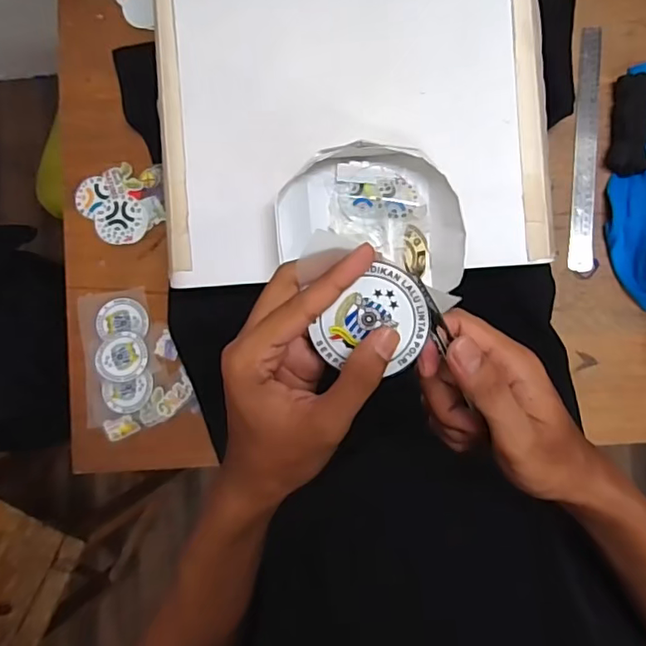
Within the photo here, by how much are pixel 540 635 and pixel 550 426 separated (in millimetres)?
201

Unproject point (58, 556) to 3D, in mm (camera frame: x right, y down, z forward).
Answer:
(-478, 421, 1034)

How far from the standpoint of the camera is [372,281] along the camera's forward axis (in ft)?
0.950

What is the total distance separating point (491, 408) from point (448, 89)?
39.1cm

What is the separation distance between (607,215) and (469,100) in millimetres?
276

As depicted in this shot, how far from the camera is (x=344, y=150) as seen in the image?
1.631 ft

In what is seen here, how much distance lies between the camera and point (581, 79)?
680mm

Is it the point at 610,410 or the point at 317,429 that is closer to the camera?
the point at 317,429

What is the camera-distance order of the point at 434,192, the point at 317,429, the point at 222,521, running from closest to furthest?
the point at 317,429, the point at 222,521, the point at 434,192

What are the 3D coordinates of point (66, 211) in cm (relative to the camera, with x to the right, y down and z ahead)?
(-35.4, -15.8, 75.9)

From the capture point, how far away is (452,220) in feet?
1.665

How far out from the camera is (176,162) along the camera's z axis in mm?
567

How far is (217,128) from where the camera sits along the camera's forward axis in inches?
22.18

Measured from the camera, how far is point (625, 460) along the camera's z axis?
1415 mm

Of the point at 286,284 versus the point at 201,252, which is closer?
the point at 286,284

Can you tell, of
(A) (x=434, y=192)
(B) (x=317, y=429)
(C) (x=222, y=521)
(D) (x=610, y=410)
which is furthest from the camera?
(D) (x=610, y=410)

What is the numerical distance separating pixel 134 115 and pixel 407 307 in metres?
0.600

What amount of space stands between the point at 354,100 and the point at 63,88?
43.6cm

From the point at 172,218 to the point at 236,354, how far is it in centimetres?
33.3

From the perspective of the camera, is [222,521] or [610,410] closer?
[222,521]

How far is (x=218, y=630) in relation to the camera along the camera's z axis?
0.347m

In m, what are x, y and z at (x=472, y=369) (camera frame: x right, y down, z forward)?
(0.079, 0.024, 0.278)

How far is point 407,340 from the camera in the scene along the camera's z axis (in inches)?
11.65
